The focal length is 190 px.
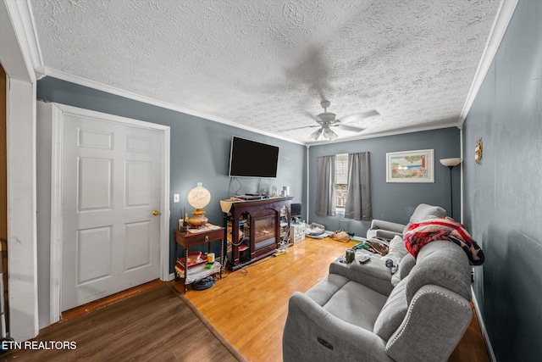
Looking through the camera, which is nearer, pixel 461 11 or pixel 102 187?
pixel 461 11

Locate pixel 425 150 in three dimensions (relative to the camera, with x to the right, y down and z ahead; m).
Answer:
(2.92, -0.58, 3.67)

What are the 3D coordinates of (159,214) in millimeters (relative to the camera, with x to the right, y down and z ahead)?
(-1522, 463, 2656)

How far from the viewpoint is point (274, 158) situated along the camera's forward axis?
409 centimetres

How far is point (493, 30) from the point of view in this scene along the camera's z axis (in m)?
1.32

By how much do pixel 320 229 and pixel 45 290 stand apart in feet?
15.0

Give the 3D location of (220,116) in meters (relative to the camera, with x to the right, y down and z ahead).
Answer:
(-0.82, -1.05, 3.18)

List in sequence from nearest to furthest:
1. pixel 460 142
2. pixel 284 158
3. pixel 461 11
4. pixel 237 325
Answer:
pixel 461 11 < pixel 237 325 < pixel 460 142 < pixel 284 158

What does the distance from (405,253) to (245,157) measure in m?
2.69

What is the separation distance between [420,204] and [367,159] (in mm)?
1351

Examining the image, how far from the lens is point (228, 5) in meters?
1.16

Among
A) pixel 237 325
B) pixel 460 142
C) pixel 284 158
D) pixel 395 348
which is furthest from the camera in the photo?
pixel 284 158

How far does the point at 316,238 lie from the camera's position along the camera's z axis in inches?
183

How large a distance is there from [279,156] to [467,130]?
3.15 meters

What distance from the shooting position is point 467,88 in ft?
7.11

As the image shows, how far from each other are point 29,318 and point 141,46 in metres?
2.51

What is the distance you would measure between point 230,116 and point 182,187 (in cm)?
135

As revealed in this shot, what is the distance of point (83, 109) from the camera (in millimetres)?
2057

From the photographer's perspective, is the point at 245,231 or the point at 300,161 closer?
the point at 245,231

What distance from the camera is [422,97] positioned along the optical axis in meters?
2.43

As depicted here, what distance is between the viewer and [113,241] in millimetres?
2314

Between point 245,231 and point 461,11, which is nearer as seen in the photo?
point 461,11

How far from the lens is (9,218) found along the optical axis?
5.25 ft
